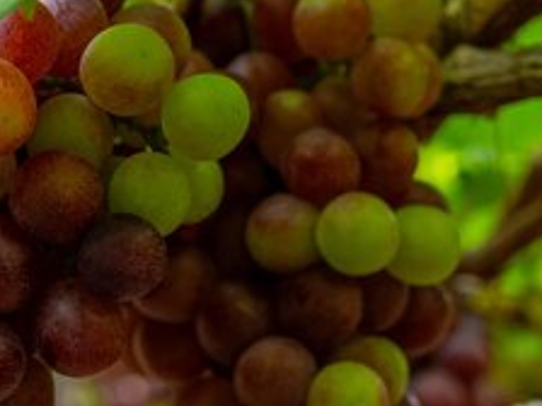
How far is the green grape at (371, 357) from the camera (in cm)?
59.2
